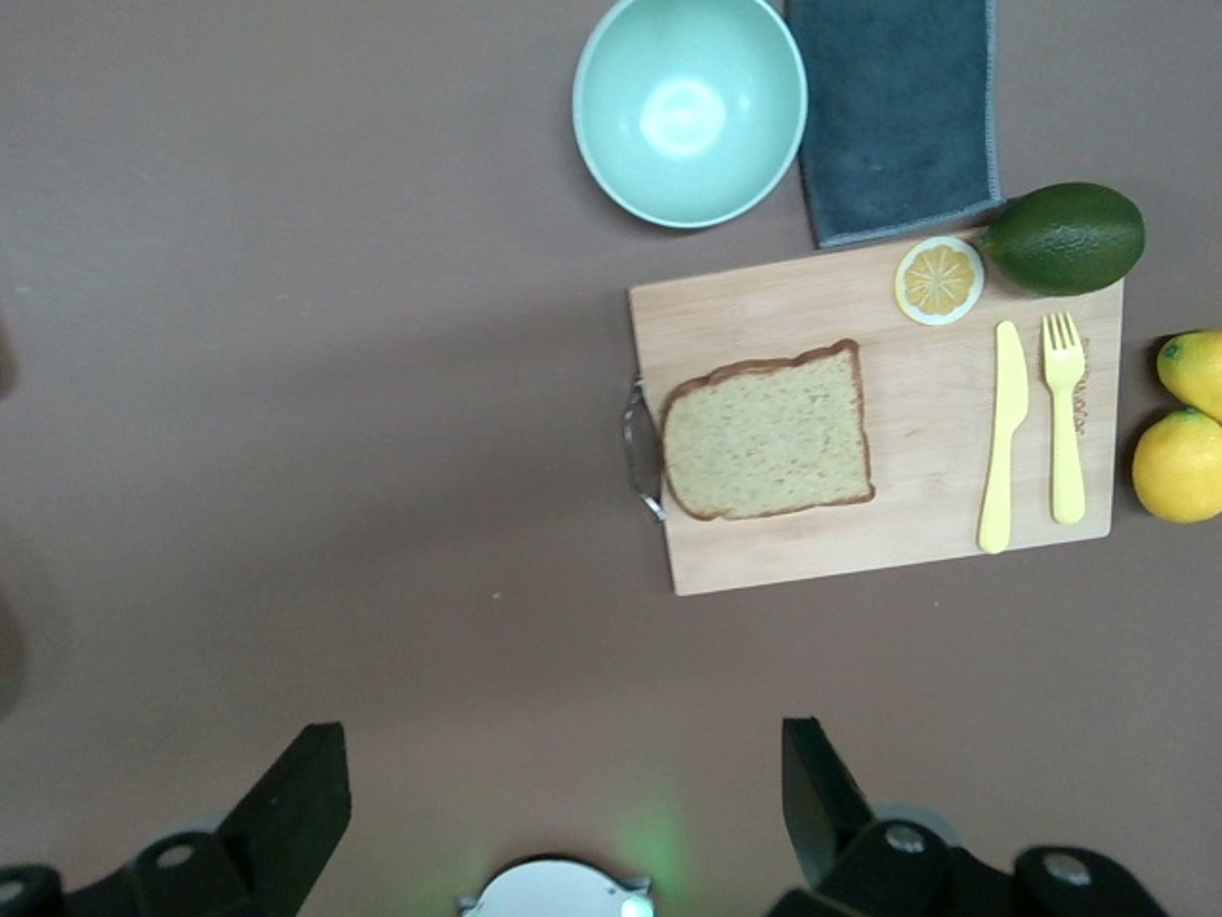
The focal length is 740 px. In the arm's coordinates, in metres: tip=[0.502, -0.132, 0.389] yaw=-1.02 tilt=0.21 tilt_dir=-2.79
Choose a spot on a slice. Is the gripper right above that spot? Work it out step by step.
Slice: at (760, 434)
Going straight down, the gripper lands at: (615, 376)
Gap right in the image ≈ 0.102 m
Gap up in the image ≈ -0.037 m
Image right, in the arm's axes = (cos(yaw), sin(yaw)) = (cos(-1.02), sin(-1.02)) = (0.523, -0.852)
Image up, in the arm's axes = (-sin(yaw), cos(yaw)) = (0.852, 0.523)
Move = gap right × image right + gap up × image up = 0.102 × (0.523, -0.852) + (-0.037) × (0.852, 0.523) = (0.022, -0.106) m
Target = tip + move = (0.502, -0.132) + (0.022, -0.106) = (0.524, -0.238) m
Distance to move = √(0.022² + (-0.106)²) = 0.108 m
Lined up (within 0.02 m)? 0.108 ≥ 0.02, so no
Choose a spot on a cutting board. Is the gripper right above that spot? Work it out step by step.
Cutting board: at (927, 377)
Going straight down, the gripper lands at: (615, 376)
Gap right in the image ≈ 0.216 m
Gap up in the image ≈ 0.001 m
Image right, in the arm's axes = (cos(yaw), sin(yaw)) = (cos(-1.02), sin(-1.02)) = (0.523, -0.852)
Image up, in the arm's axes = (-sin(yaw), cos(yaw)) = (0.852, 0.523)
Move = gap right × image right + gap up × image up = 0.216 × (0.523, -0.852) + 0.001 × (0.852, 0.523) = (0.114, -0.184) m
Target = tip + move = (0.502, -0.132) + (0.114, -0.184) = (0.616, -0.316) m
Distance to move = √(0.114² + (-0.184)²) = 0.216 m
Lined up (within 0.02 m)? 0.216 ≥ 0.02, so no
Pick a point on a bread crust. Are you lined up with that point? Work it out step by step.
Bread crust: at (749, 367)
Going straight down, the gripper lands at: (615, 376)
Gap right in the image ≈ 0.092 m
Gap up in the image ≈ 0.009 m
Image right, in the arm's axes = (cos(yaw), sin(yaw)) = (cos(-1.02), sin(-1.02)) = (0.523, -0.852)
Image up, in the arm's axes = (-sin(yaw), cos(yaw)) = (0.852, 0.523)
Move = gap right × image right + gap up × image up = 0.092 × (0.523, -0.852) + 0.009 × (0.852, 0.523) = (0.056, -0.074) m
Target = tip + move = (0.502, -0.132) + (0.056, -0.074) = (0.558, -0.206) m
Distance to move = √(0.056² + (-0.074)²) = 0.093 m
Lined up (within 0.02 m)? 0.093 ≥ 0.02, so no
